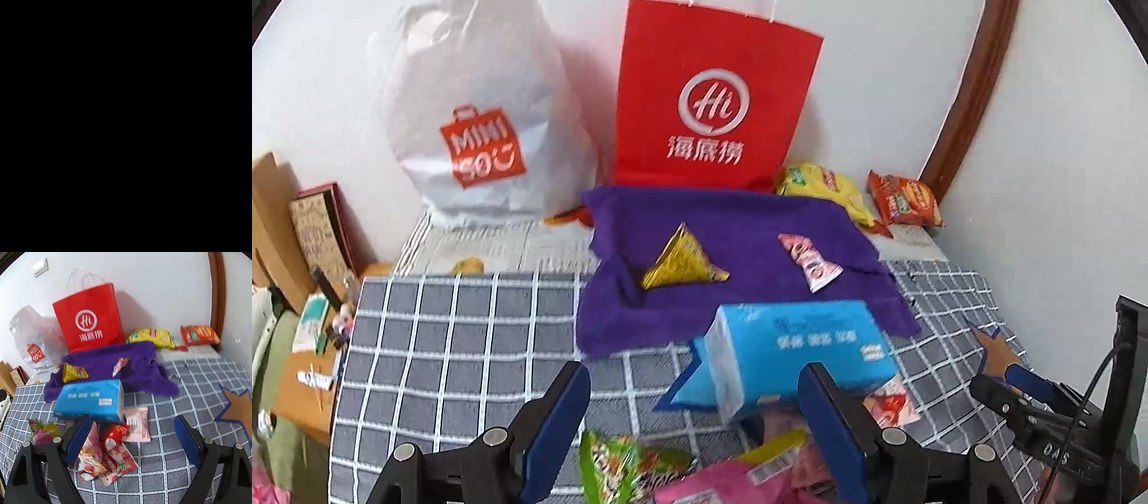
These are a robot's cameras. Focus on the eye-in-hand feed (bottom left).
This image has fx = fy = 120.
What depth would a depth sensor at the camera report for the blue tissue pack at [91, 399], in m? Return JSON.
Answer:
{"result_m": 0.229}
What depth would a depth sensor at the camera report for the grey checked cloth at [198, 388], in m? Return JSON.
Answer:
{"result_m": 0.268}
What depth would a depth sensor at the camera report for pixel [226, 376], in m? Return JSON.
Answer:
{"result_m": 0.276}
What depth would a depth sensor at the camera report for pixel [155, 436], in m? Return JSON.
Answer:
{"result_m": 0.208}
